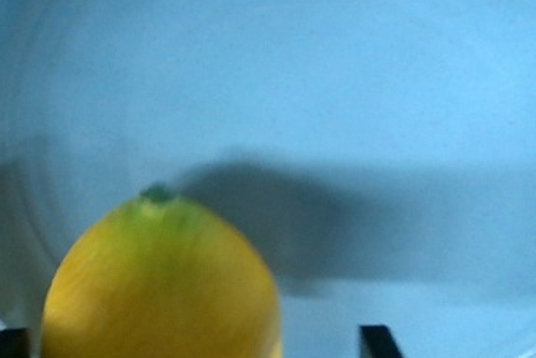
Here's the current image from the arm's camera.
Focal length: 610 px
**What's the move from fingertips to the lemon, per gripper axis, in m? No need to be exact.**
left 0.01m, up 0.01m, back 0.03m

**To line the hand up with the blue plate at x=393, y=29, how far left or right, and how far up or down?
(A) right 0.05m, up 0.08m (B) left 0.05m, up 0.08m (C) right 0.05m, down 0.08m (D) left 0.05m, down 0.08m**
A

